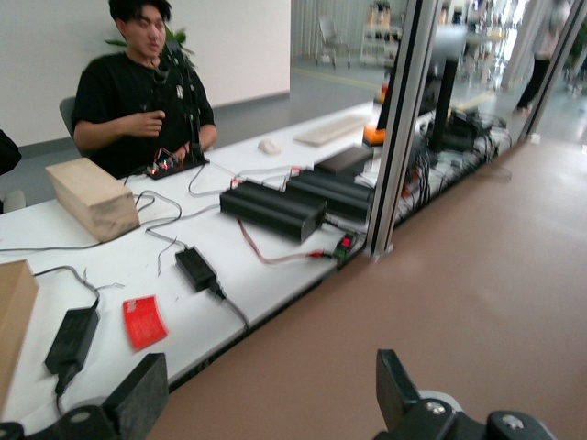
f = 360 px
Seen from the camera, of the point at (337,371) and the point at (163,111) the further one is the point at (163,111).
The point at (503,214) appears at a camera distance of 1.03 meters.
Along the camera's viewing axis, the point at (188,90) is 1.29 meters out.
